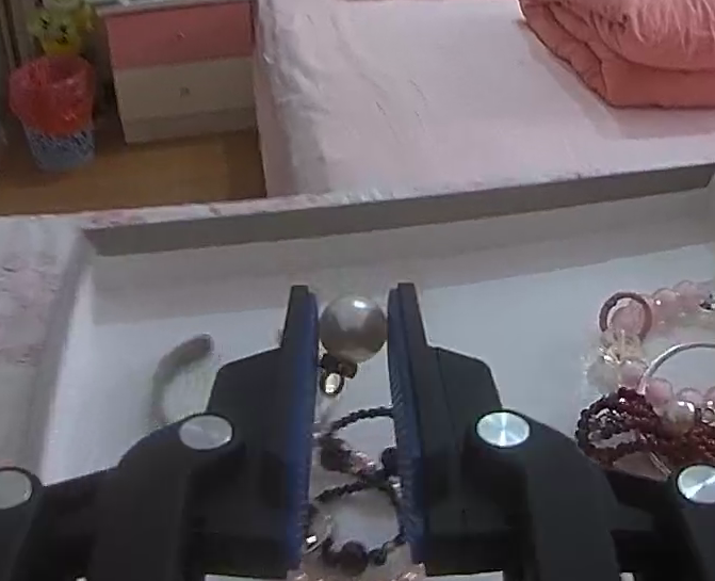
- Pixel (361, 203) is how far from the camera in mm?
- 290 mm.
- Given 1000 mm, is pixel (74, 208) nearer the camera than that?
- No.
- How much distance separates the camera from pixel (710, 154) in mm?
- 1010 mm.
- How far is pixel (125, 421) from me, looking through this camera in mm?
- 232 mm.
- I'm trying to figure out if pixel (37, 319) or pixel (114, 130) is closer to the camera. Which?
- Pixel (37, 319).
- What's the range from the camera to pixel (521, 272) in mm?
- 298 mm.
